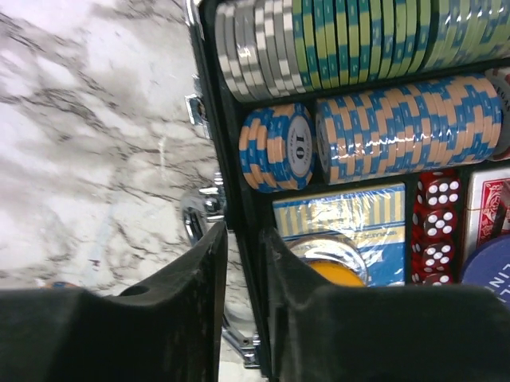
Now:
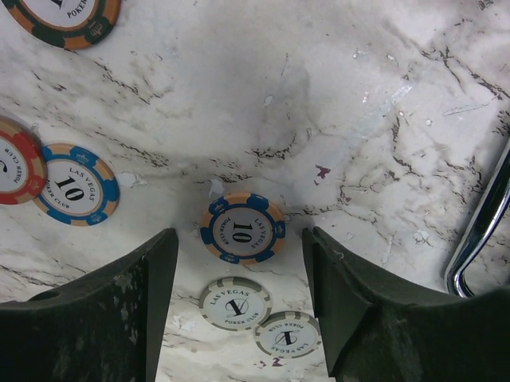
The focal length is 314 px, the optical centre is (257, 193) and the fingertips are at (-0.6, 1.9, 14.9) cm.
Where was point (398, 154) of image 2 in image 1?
[133, 243]
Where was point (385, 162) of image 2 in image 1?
[128, 250]
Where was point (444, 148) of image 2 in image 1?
[158, 235]
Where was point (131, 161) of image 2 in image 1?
out of view
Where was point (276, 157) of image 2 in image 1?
[63, 259]
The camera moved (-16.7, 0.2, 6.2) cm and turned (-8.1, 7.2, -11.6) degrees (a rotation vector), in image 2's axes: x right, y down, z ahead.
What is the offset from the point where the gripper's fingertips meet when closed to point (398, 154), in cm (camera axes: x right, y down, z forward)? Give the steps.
In image 1: (133, 243)
Lens distortion: small
With the camera's turn undone = (133, 243) rotated by (8.1, -7.2, 11.6) degrees = (82, 169)
Disparity in x = 82 - 398 = -316 px
Pixels from centre = 82 - 257 = -175 px
Depth = (focal length * move right - pixels from centre * move ahead) / disparity = (314 * (-16.7) - (-175) * 6.2) / (-316) = (-5243.8 - (-1085)) / (-316) = -4158.8 / (-316) = 13.2 cm
Right of the camera = (x - centre x) * depth / focal length = (398 - 257) * 13.2 / 314 = 5.9 cm
Down from the camera = (y - centre y) * depth / focal length = (154 - 193) * 13.2 / 314 = -1.6 cm
From the fingertips = (right, down, depth) - fingertips = (5.9, -1.6, 13.2) - (-0.6, 1.9, 14.9) = (6.5, -3.5, -1.7) cm
Would the fingertips close on that exact spot? no
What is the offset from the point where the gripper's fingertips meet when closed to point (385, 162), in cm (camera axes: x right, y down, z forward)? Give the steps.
In image 1: (128, 250)
Lens distortion: small
With the camera's turn undone = (128, 250) rotated by (8.1, -7.2, 11.6) degrees = (76, 175)
Disparity in x = 76 - 385 = -309 px
Pixels from centre = 76 - 257 = -181 px
Depth = (focal length * move right - pixels from centre * move ahead) / disparity = (314 * (-16.7) - (-181) * 6.2) / (-309) = (-5243.8 - (-1122.2)) / (-309) = -4121.6 / (-309) = 13.3 cm
Right of the camera = (x - centre x) * depth / focal length = (385 - 257) * 13.3 / 314 = 5.4 cm
Down from the camera = (y - centre y) * depth / focal length = (162 - 193) * 13.3 / 314 = -1.3 cm
From the fingertips = (right, down, depth) - fingertips = (5.4, -1.3, 13.3) - (-0.6, 1.9, 14.9) = (6.0, -3.2, -1.6) cm
Would the fingertips close on that exact spot? no
